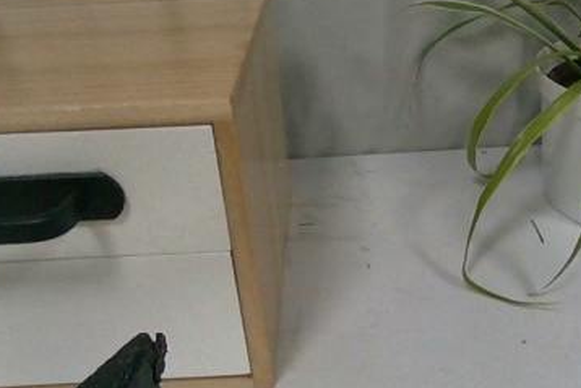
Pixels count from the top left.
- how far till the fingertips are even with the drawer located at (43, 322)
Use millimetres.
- The forward distance from the fingertips along the gripper's axis to the drawer located at (43, 322) is 228 mm.
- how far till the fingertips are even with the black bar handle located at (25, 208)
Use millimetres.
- The forward distance from the fingertips along the gripper's axis to the black bar handle located at (25, 208) is 200 mm.
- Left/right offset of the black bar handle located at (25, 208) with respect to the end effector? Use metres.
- For the fingers to line up with the black bar handle located at (25, 208), the hand should shift 0.170 m to the left.
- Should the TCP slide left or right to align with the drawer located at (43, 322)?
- For alignment with the drawer located at (43, 322), the direction of travel is left.
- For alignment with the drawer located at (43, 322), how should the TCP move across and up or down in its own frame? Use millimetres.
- To center the drawer located at (43, 322) on the tool axis, the gripper moves 196 mm to the left and 200 mm down.
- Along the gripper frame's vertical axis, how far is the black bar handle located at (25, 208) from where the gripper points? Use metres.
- In the gripper's frame, the vertical correction needed to align with the black bar handle located at (25, 208) is 0.101 m down.
